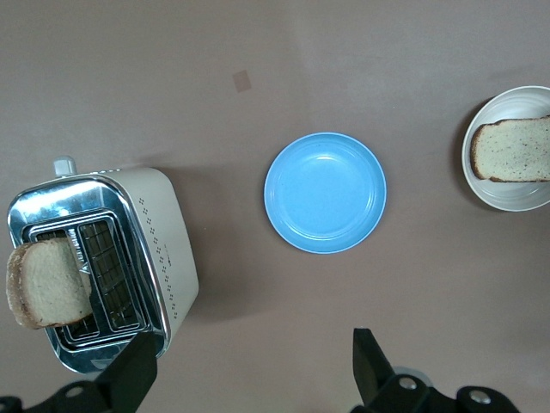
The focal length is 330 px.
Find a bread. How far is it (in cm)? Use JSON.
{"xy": [46, 290], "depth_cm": 37.0}
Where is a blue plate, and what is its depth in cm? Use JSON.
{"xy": [325, 182], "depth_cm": 55.4}
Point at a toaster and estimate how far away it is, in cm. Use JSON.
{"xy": [119, 215], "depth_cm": 38.6}
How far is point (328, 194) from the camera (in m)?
0.557
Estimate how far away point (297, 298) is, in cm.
60.0
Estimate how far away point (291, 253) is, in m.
0.585
